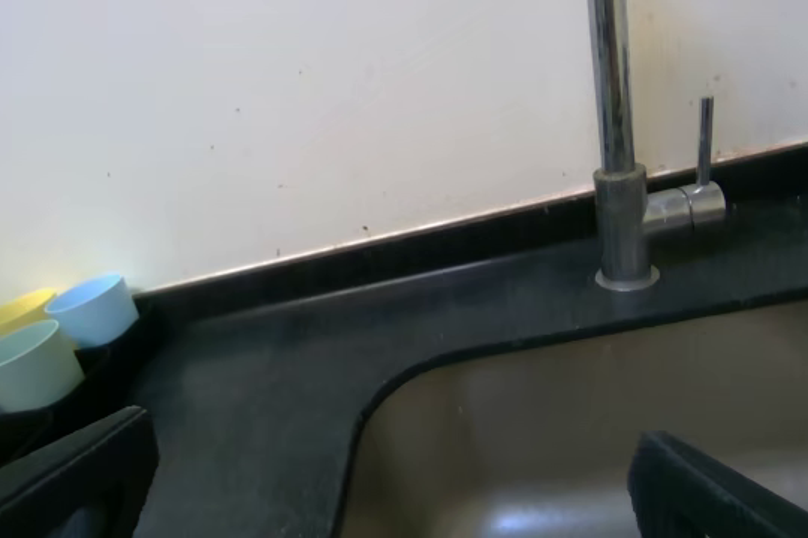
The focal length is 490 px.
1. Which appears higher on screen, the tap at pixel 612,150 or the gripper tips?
the tap at pixel 612,150
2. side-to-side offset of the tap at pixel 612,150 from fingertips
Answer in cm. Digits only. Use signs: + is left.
-15.9
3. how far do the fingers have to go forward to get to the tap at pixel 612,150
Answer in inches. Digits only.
11.8
